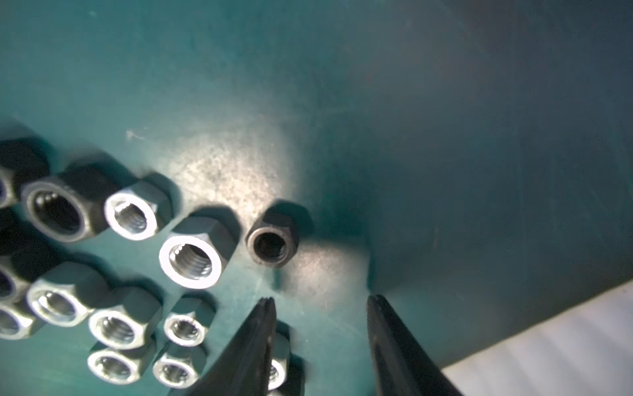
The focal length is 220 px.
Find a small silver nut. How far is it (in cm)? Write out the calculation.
Pixel: (192, 314)
Opposite edges: (177, 344), (199, 299)
Span in pixels = sqrt((199 - 177)^2 + (344 - 299)^2) = 50 px
Actual span: about 2.2 cm
Distance from the camera = focal length * actual span / span in pixels = 220 * 2.2 / 50 = 9.7 cm
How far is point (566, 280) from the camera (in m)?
0.095
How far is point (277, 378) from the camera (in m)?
0.106
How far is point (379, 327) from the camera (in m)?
0.080
